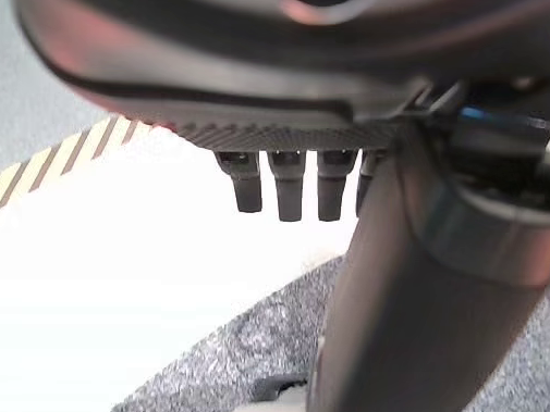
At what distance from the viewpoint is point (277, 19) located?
5.2cm

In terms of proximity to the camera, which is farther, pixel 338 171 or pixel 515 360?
pixel 515 360

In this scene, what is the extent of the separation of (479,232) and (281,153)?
0.286 feet

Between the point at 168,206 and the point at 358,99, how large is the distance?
55.2cm

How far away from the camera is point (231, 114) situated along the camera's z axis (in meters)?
0.073

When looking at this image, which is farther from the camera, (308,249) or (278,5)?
(308,249)

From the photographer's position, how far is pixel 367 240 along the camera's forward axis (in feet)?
0.211

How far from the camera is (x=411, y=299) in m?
0.051

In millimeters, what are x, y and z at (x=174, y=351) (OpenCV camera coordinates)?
(-137, 202, 462)

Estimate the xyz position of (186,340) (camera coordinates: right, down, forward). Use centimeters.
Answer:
(-12.2, 18.9, 46.6)

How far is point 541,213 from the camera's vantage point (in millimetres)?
45

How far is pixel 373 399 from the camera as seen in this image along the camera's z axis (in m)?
0.060

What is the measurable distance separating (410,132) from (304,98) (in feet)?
0.068

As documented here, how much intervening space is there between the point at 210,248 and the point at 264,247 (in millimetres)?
84

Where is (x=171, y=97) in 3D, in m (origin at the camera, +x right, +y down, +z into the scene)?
(-0.020, -0.021, 0.068)

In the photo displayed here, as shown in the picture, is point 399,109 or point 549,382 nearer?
point 399,109

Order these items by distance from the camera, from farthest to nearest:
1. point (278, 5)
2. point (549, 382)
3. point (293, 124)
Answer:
point (549, 382), point (293, 124), point (278, 5)

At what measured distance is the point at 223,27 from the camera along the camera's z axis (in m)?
0.055

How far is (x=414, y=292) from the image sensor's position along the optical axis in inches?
1.98

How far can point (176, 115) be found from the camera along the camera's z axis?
75mm

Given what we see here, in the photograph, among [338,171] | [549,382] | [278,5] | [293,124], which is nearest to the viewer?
[278,5]

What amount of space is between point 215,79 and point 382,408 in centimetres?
7.0

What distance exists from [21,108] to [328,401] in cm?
88.5
